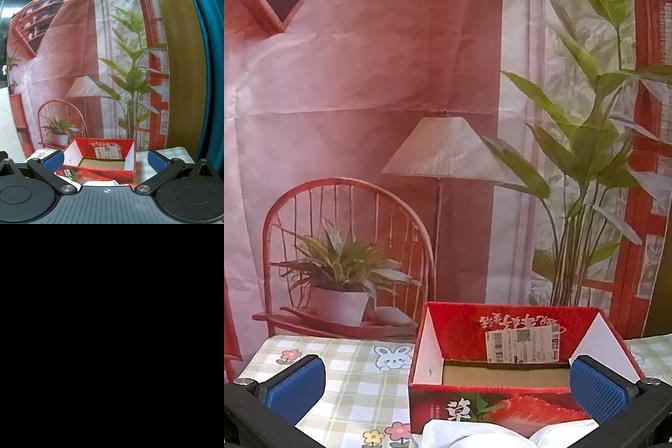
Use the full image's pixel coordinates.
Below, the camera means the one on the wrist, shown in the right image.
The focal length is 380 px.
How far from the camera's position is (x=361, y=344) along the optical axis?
71.9 cm

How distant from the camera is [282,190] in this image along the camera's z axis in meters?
0.779

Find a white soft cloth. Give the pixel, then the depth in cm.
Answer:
[479, 443], 30.9 cm

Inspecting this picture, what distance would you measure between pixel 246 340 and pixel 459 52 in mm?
865

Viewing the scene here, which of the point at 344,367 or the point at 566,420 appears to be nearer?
the point at 566,420

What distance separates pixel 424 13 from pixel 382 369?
0.680 metres

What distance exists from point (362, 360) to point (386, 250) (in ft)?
0.776

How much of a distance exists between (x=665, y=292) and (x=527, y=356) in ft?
1.347

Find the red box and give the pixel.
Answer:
(504, 384)

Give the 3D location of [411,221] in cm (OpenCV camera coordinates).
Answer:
(-7.5, -0.5, 77.7)

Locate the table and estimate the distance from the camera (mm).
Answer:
(352,384), 590 mm

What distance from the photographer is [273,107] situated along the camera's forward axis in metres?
0.736

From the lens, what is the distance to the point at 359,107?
2.386ft

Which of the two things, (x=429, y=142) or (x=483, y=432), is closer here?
(x=483, y=432)

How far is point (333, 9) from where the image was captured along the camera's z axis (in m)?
0.677

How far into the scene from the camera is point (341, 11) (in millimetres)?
678

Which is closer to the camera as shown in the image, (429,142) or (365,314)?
(429,142)

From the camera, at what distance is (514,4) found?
656mm

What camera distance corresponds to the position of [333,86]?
28.34 inches

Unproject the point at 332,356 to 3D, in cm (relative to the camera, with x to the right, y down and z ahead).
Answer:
(-22.0, 24.6, 66.8)
